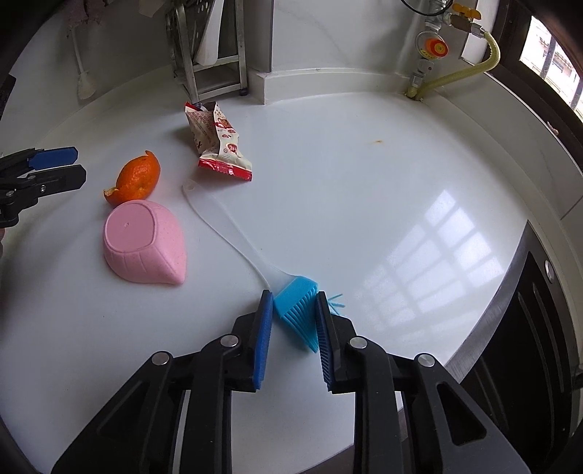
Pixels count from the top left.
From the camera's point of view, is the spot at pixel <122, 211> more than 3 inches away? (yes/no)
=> yes
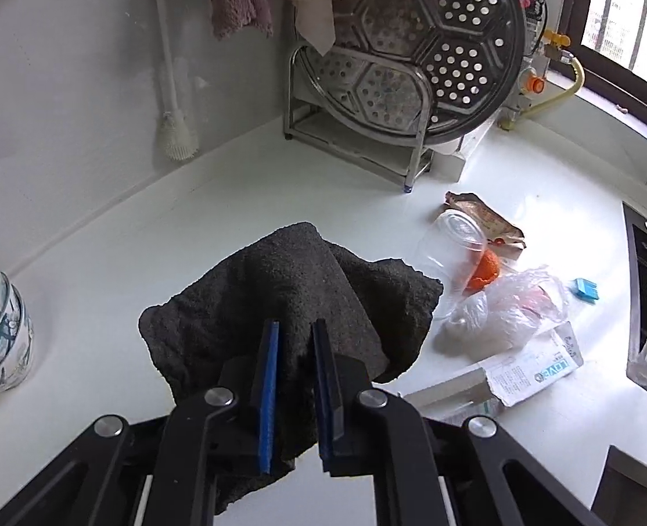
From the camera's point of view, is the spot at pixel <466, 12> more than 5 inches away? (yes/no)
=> yes
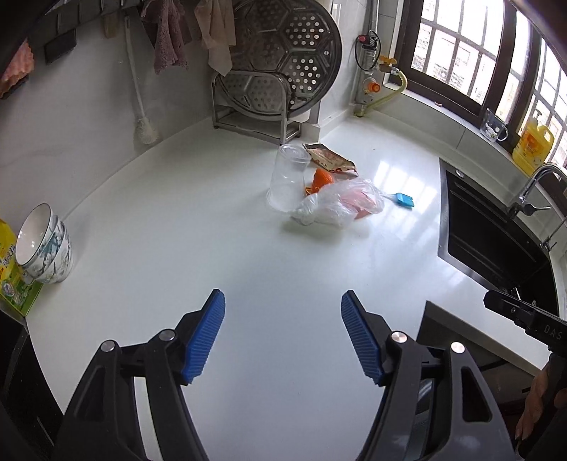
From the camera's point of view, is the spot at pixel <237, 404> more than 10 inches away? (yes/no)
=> no
